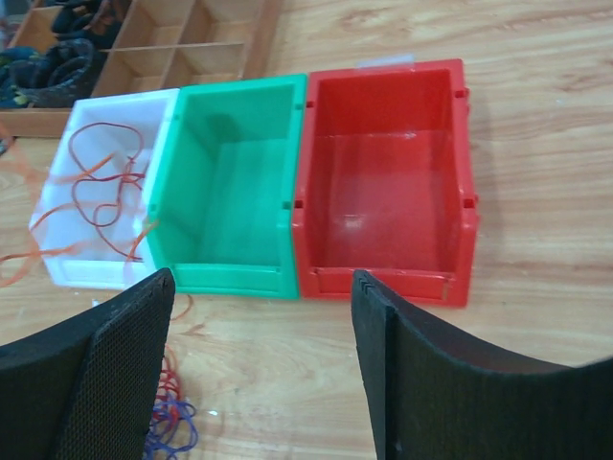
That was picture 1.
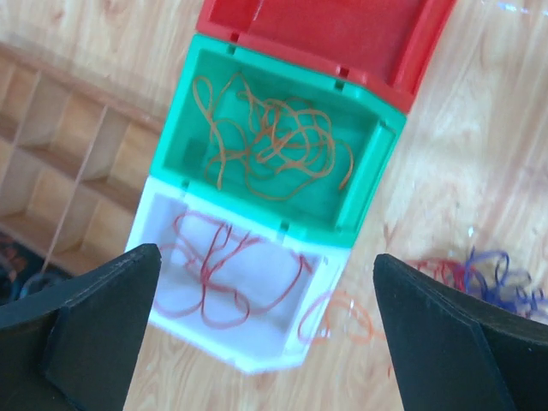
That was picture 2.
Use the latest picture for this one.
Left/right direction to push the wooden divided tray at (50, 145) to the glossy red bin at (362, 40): right.
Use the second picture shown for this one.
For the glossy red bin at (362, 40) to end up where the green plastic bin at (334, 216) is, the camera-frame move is 3 cm to the left, 16 cm down and 1 cm back.
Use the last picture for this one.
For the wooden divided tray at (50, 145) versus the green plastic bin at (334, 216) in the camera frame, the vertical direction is up.
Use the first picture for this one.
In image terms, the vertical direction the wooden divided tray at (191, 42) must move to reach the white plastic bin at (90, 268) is down.
